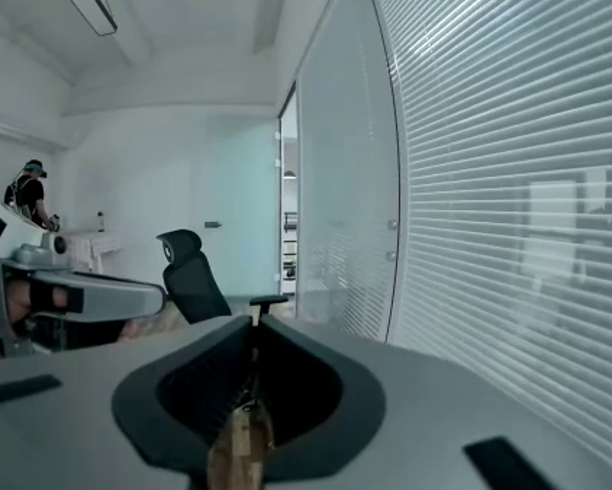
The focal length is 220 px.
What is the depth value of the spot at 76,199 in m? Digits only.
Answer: 1.87
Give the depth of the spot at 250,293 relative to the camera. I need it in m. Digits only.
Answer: 2.78
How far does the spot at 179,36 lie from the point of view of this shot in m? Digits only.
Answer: 1.73
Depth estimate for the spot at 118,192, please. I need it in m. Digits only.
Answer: 2.06
